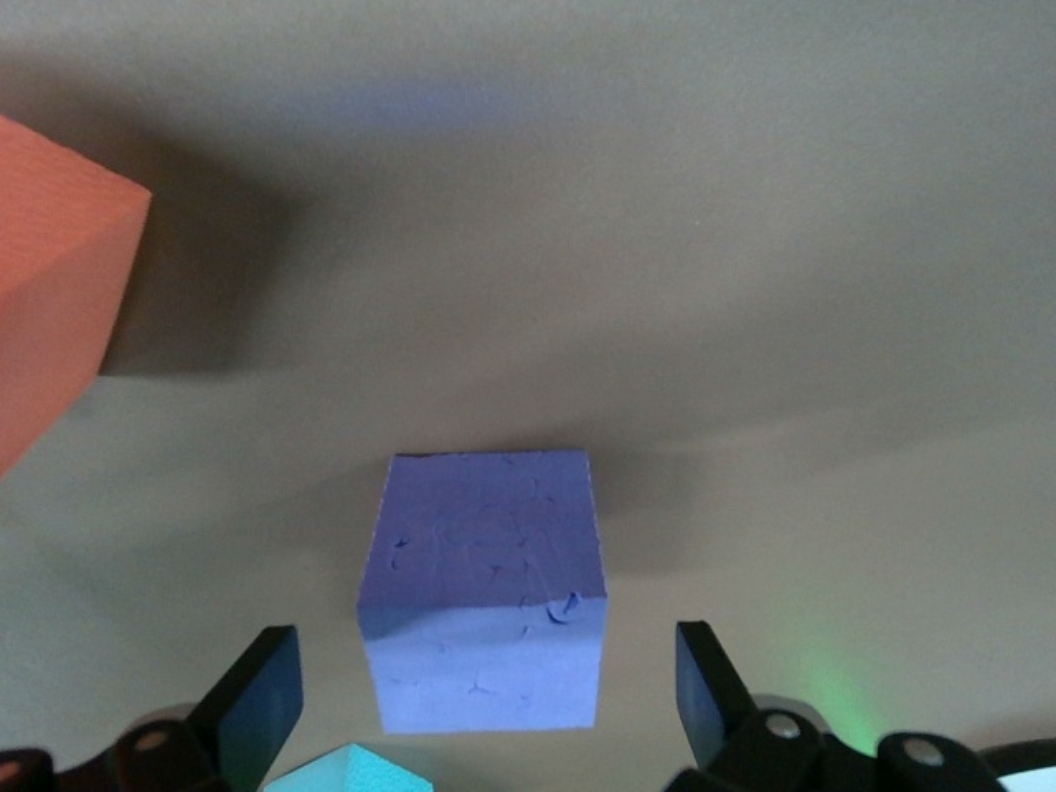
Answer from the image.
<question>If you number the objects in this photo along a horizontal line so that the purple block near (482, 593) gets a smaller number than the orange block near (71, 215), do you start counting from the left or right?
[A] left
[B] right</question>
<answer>B</answer>
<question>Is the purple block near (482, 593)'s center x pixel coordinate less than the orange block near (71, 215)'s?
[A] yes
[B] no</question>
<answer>B</answer>
